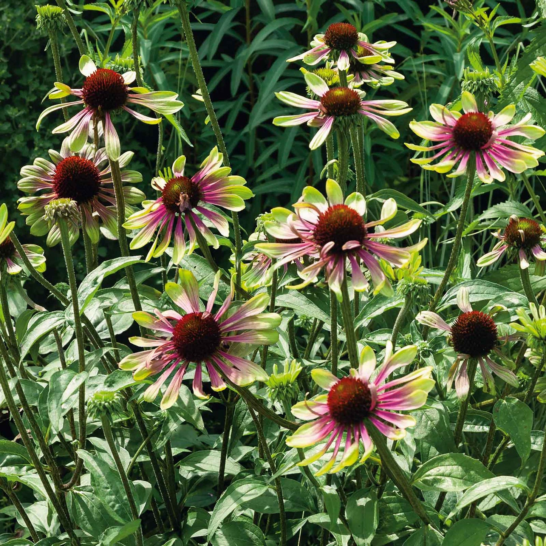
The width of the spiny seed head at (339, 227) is 3.0 cm.
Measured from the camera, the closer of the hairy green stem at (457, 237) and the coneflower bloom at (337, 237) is the coneflower bloom.
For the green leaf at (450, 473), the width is 2.4 cm.
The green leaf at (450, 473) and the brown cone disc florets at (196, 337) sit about 18.8 cm from each other.
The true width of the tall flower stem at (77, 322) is 0.5 cm.
